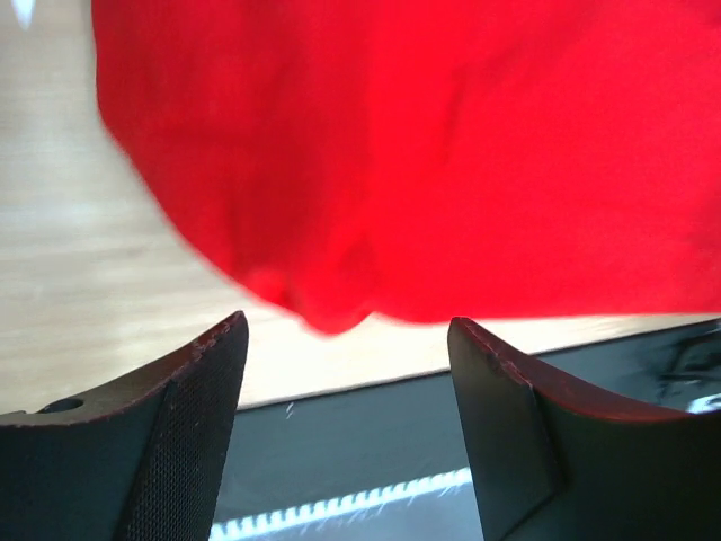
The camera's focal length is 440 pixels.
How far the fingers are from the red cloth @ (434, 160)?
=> 11.3 centimeters
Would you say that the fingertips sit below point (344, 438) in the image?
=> no
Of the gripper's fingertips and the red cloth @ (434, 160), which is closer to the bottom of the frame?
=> the gripper's fingertips
